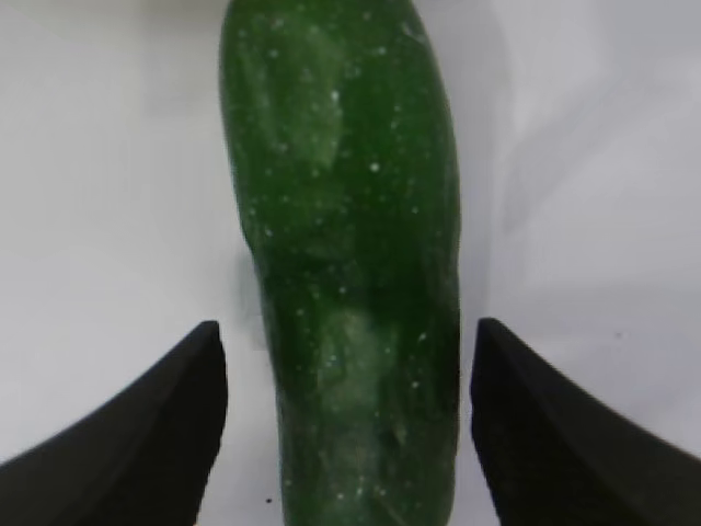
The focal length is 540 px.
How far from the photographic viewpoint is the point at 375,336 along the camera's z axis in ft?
0.346

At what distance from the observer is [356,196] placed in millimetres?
100

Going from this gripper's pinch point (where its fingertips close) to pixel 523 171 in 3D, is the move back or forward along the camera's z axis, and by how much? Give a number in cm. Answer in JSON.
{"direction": "forward", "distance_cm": 3.2}

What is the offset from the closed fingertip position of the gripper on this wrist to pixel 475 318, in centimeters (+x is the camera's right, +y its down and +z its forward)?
(3.9, -0.2, 4.6)

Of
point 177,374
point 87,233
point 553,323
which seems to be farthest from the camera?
point 553,323

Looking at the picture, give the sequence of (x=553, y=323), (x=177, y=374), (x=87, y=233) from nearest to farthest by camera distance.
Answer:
(x=177, y=374), (x=87, y=233), (x=553, y=323)

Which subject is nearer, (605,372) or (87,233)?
(87,233)

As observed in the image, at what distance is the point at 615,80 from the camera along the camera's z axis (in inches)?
5.95

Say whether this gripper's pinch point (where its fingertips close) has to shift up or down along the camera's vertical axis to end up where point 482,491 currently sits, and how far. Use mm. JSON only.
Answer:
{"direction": "down", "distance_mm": 64}

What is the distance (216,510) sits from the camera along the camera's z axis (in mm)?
166

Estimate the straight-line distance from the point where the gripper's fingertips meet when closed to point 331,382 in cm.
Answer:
1.5

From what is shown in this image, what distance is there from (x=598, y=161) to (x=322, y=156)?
0.324 feet

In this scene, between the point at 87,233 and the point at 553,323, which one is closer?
the point at 87,233

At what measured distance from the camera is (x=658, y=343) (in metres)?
0.193

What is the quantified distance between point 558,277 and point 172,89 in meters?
0.124

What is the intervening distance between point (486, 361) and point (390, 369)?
1.9 cm

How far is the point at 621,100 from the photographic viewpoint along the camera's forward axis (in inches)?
6.06

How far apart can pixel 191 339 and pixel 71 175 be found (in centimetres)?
4.9

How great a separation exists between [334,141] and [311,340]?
1.54 inches

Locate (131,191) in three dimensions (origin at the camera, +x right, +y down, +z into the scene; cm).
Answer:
(-5.2, -1.2, 12.6)

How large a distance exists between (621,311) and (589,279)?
0.066 ft

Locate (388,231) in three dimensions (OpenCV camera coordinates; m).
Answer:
(0.007, -0.002, 0.103)

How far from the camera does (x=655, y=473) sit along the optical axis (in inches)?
2.57

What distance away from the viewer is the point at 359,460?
10.8cm

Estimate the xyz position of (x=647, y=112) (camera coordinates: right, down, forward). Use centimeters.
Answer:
(8.6, -3.8, 15.8)

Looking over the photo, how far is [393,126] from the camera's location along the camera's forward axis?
100mm

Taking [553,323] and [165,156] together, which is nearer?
[165,156]
